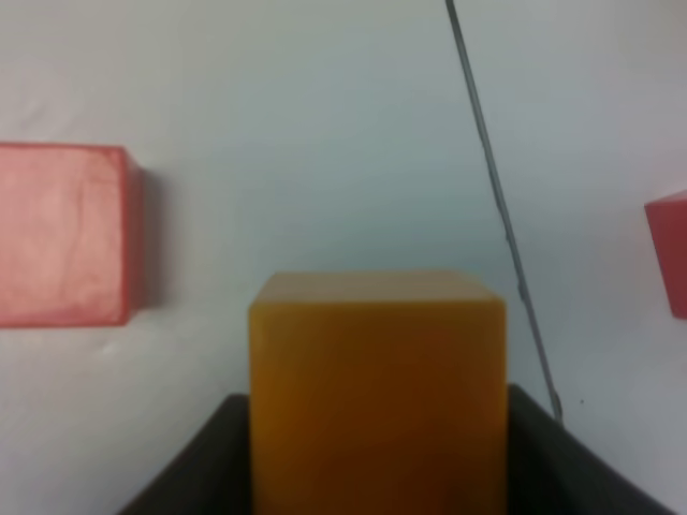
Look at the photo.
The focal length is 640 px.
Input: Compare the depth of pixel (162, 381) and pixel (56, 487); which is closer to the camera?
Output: pixel (56, 487)
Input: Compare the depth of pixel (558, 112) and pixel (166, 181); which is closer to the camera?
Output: pixel (166, 181)
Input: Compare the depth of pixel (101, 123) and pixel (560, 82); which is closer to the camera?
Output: pixel (101, 123)
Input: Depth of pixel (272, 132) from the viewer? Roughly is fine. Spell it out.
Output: one hundred ninety-two millimetres
